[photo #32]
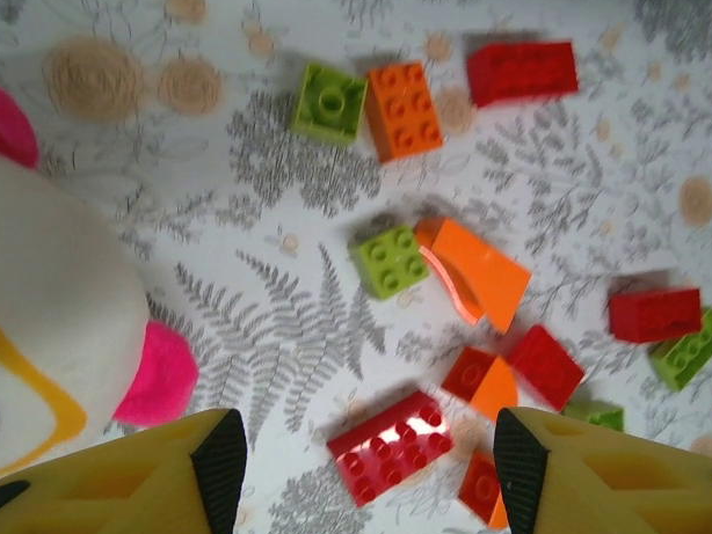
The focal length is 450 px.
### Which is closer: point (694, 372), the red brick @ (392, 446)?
In the comparison between point (694, 372) and the red brick @ (392, 446), the closer to the camera is the red brick @ (392, 446).

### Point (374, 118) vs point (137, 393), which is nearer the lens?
The nearer to the camera, of point (374, 118) and point (137, 393), is point (137, 393).

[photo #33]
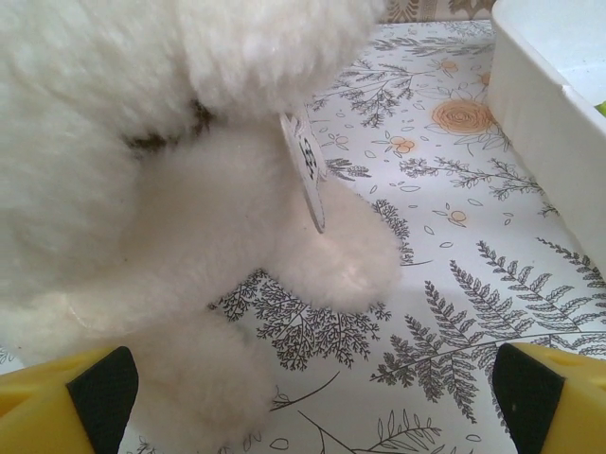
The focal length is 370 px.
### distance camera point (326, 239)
Point (326, 239) is at a depth of 148 millimetres.

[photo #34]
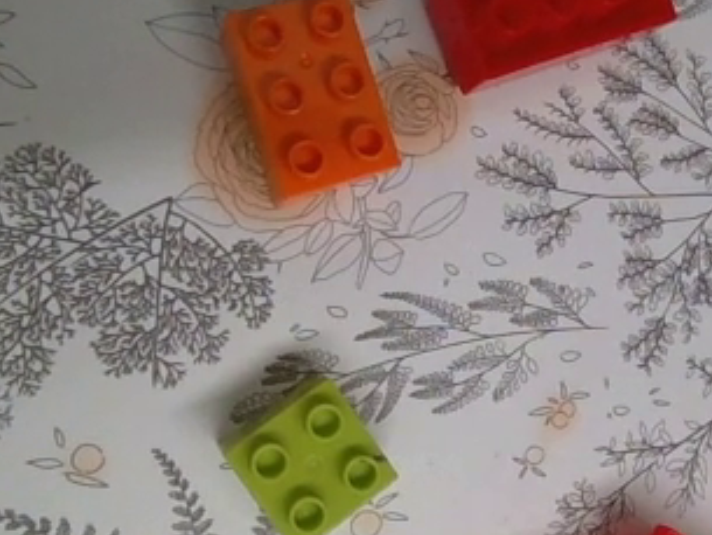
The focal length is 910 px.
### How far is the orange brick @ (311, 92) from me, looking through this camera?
The distance between the lens and the orange brick @ (311, 92) is 231 millimetres.

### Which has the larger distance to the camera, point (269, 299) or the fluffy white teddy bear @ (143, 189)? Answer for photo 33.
Between point (269, 299) and the fluffy white teddy bear @ (143, 189), the greater distance from the camera belongs to point (269, 299).

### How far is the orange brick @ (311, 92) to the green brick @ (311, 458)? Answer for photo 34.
As the crow flies, the orange brick @ (311, 92) to the green brick @ (311, 458) is 91 millimetres.

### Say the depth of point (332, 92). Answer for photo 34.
The depth at point (332, 92) is 230 millimetres.

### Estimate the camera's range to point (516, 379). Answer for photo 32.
The depth at point (516, 379) is 270 millimetres.

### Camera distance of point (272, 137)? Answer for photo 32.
From the lens, point (272, 137) is about 233 millimetres away.

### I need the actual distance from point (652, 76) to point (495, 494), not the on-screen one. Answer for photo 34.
The 3D distance between point (652, 76) and point (495, 494) comes to 136 millimetres.

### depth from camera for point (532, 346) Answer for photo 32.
The distance between the lens and point (532, 346) is 266 millimetres.

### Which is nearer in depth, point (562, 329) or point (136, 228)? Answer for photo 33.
In the comparison between point (562, 329) and point (136, 228), the closer to the camera is point (136, 228).

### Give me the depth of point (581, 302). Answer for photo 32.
Point (581, 302) appears at a camera distance of 305 millimetres.

